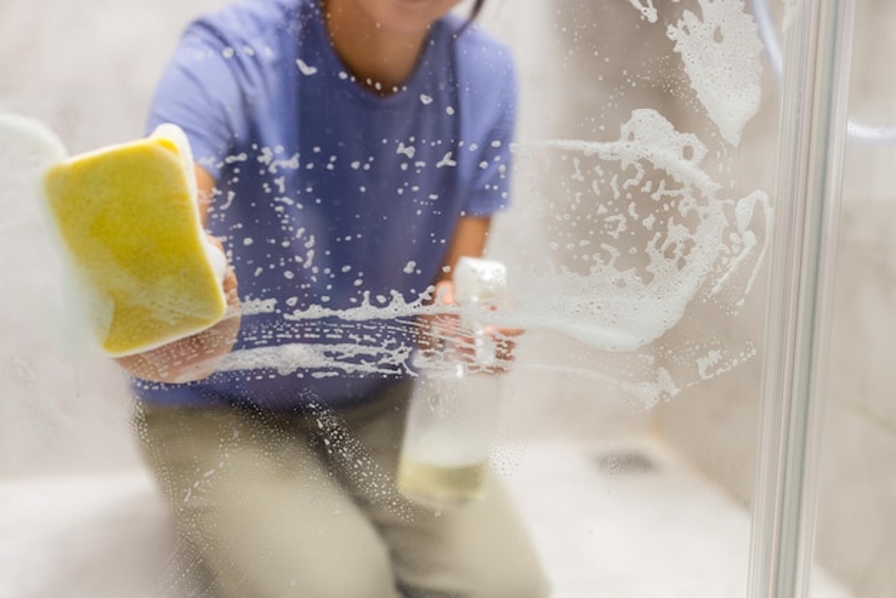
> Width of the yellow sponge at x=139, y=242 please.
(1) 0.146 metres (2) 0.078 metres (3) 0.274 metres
(2)
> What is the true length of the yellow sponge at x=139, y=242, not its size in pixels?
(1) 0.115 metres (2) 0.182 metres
(1)
